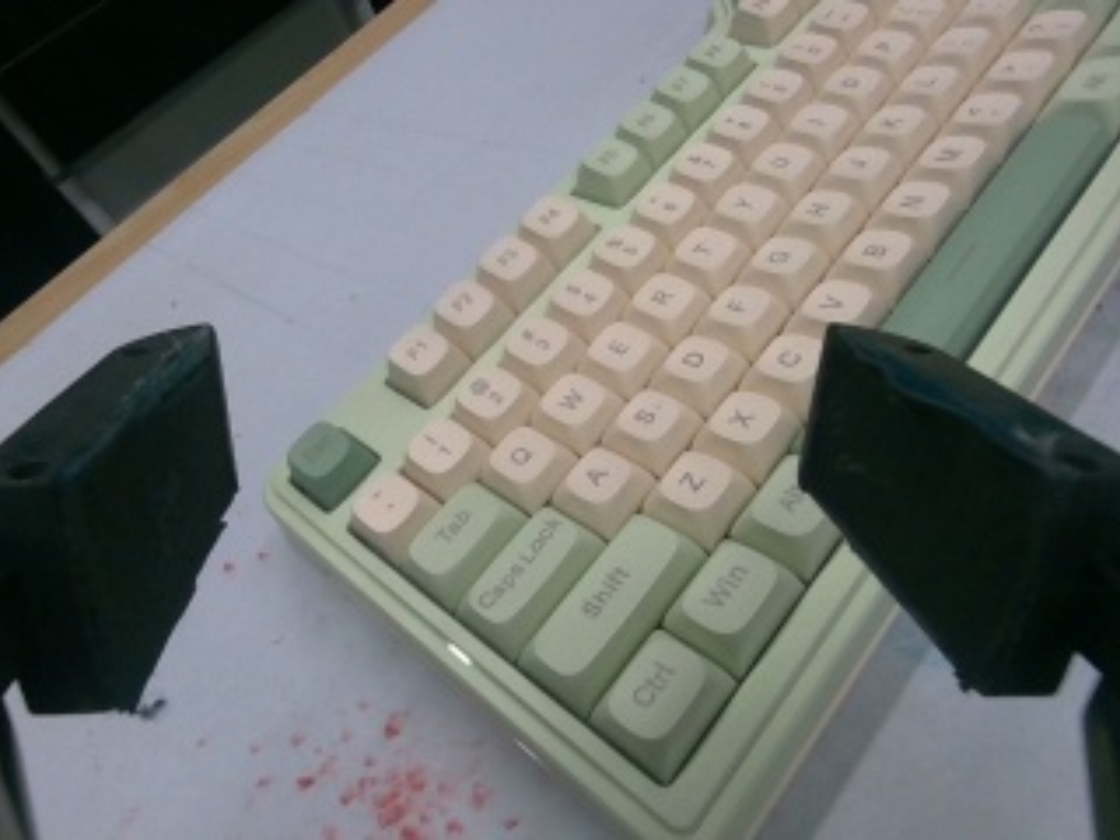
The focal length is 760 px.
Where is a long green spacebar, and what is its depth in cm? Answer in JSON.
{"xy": [971, 274], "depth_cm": 16.7}
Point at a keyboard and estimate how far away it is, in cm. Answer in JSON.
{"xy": [894, 166], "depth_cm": 19.7}
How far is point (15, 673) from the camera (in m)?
0.070
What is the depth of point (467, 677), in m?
0.158
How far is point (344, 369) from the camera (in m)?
0.276
